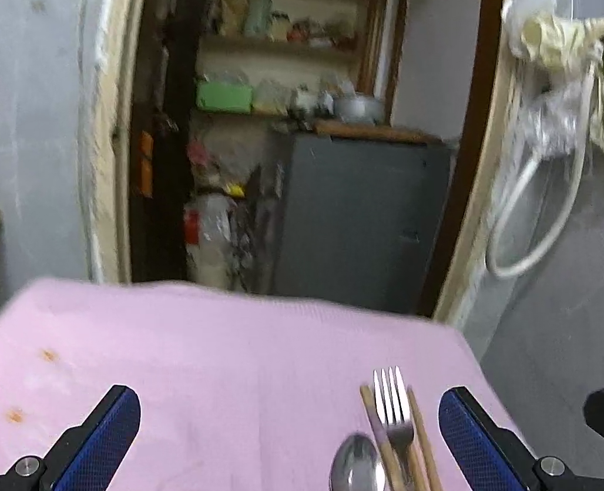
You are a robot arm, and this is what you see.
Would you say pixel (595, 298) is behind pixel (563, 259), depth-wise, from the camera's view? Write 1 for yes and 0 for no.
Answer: 0
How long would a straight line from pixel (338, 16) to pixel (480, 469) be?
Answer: roughly 205.2 centimeters
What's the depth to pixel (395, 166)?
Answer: roughly 98.5 centimeters
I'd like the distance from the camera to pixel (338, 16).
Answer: roughly 165.8 centimeters
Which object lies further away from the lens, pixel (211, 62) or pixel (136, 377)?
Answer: pixel (211, 62)
